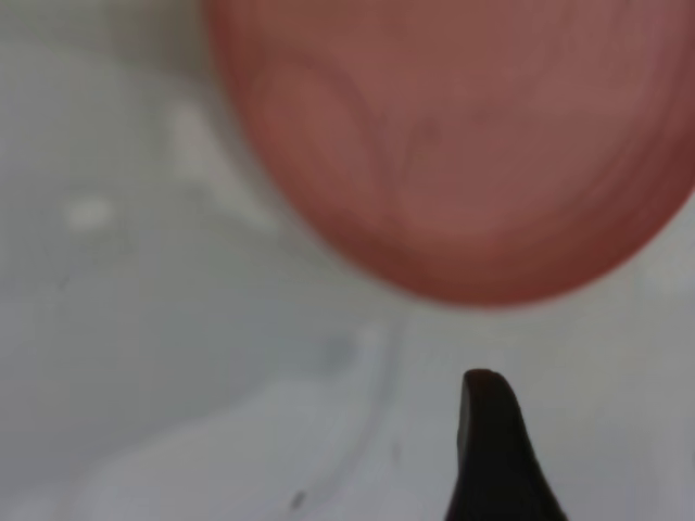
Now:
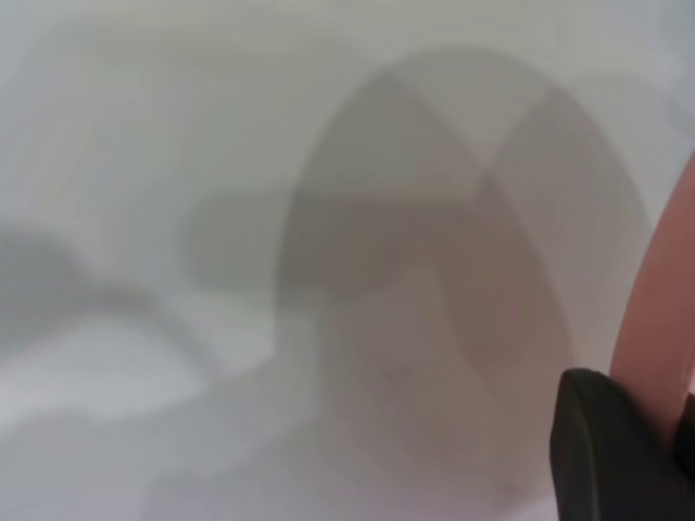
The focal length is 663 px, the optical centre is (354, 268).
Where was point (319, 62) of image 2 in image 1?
out of view
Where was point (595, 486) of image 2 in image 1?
on the gripper
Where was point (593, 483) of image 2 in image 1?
on the gripper
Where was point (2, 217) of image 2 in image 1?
out of view
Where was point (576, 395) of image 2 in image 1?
on the gripper
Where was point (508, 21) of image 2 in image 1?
out of view
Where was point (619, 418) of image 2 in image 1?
on the gripper
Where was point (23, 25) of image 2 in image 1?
out of view
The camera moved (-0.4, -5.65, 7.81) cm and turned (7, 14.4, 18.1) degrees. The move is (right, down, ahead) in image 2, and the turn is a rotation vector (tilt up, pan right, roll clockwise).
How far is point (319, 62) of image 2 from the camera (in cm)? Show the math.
Same point in image 1: out of view, so can't triangulate
Depth ~ 17.7 cm
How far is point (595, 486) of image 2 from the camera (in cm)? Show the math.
Same point in image 1: it moves with the camera, so can't triangulate
Depth ~ 9.0 cm
